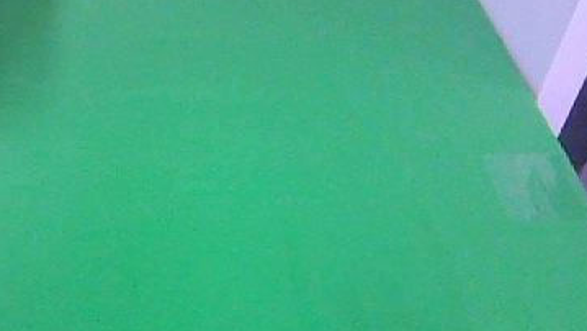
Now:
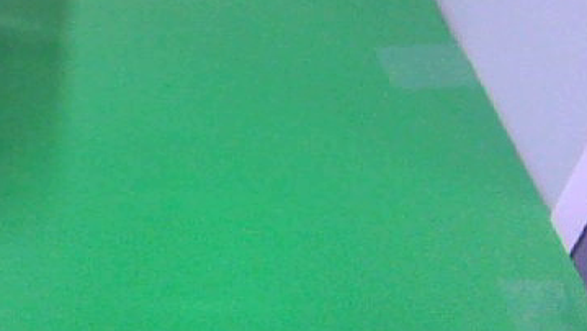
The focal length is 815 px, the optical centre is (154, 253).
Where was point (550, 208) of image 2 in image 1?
[536, 92]
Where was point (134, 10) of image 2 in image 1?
out of view
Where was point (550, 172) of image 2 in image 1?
[535, 57]
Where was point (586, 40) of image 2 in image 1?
out of view
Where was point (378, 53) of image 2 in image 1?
out of view
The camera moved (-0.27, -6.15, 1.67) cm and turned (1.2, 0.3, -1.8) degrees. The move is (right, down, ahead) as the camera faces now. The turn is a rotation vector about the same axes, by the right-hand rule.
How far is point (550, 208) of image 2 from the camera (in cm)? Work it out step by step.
In image 1: (536, 92)
Lens distortion: small
With the camera's turn undone = (536, 92) rotated by (-1.2, -0.3, 1.8) degrees = (534, 122)
Disparity in y = 122 - 208 = -86 px
Pixels from centre = 122 - 253 = -131 px
Depth = (focal length × move down - pixels from centre × move ahead) / disparity = (815 × (-6.15) - (-131) × 1.67) / (-86) = (-5012.25 - (-218.77)) / (-86) = -4793.48 / (-86) = 55.7 cm
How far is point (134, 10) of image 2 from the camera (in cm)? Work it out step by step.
In image 1: out of view, so can't triangulate
Depth ≈ 71.4 cm
